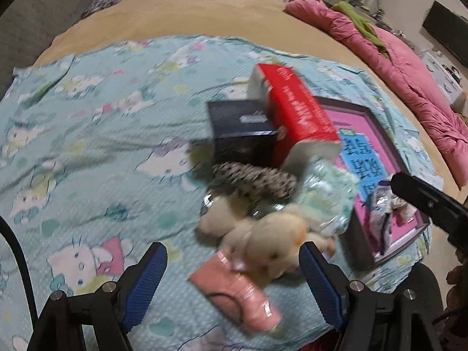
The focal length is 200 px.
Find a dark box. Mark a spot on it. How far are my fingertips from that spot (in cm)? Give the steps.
Where the fingertips would meet: at (234, 243), depth ~ 13.1 cm
Dark box: at (244, 133), depth ~ 21.9 cm
Forward = object depth - fingertip depth = 21.9 - 13.1 = 8.8 cm
Right of the fingertips ~ 1.2 cm
Down from the fingertips ~ -9.7 cm
Straight-line distance = sqrt(forward**2 + right**2 + down**2) = sqrt(8.8**2 + 1.2**2 + (-9.7)**2) = 13.2 cm
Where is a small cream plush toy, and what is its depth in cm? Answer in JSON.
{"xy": [268, 243], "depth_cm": 15.9}
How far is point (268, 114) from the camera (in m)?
0.243
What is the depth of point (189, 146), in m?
0.280
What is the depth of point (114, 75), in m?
0.323
